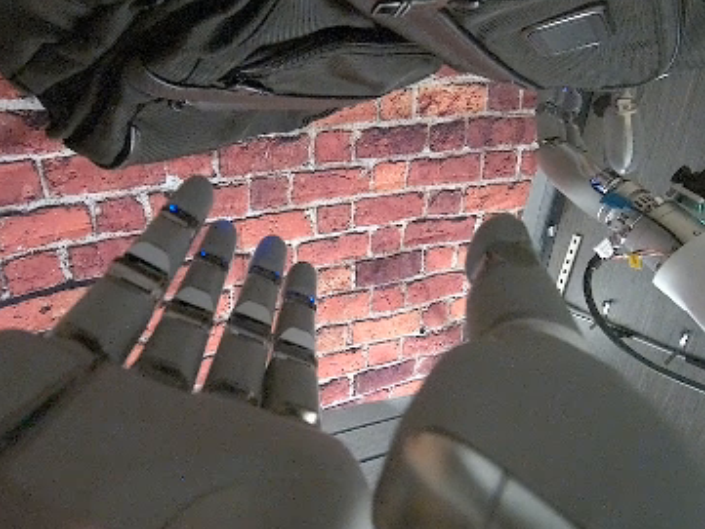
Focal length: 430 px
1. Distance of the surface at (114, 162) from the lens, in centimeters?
30.5 cm
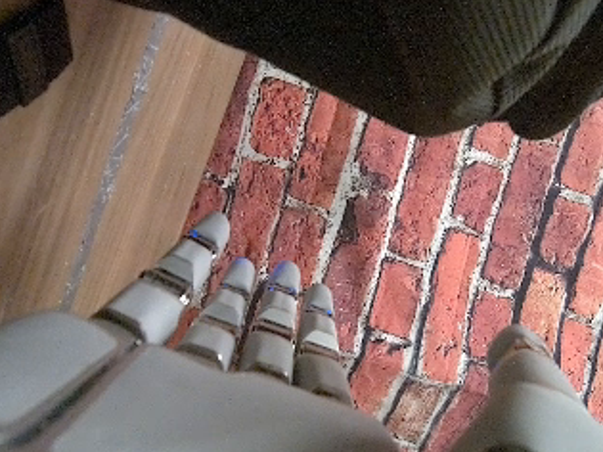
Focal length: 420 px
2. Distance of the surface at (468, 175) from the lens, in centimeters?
56.1 cm
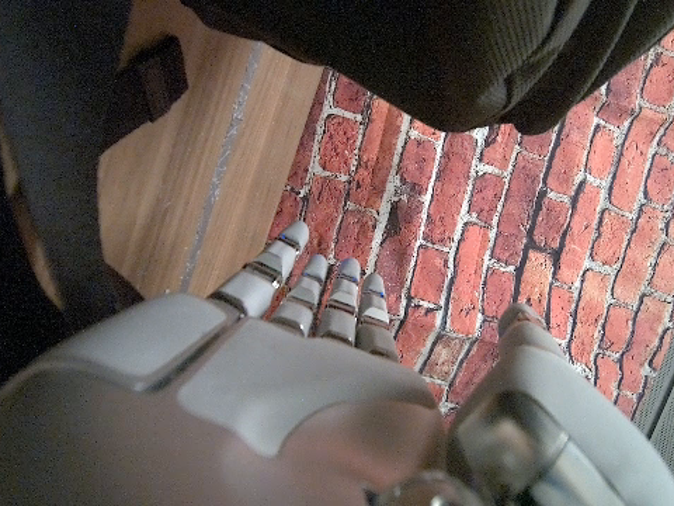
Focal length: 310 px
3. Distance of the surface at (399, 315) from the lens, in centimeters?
52.0 cm
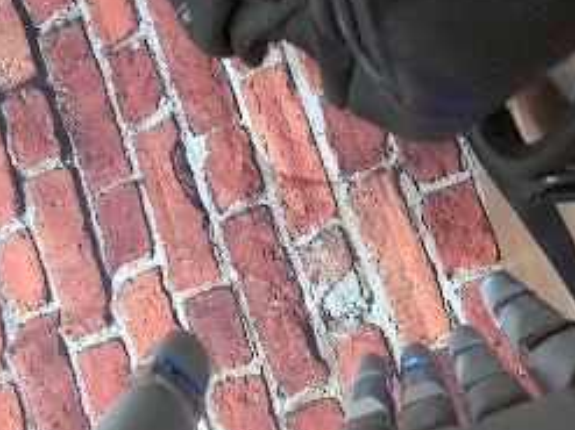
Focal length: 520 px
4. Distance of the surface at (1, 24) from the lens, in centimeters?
70.7 cm
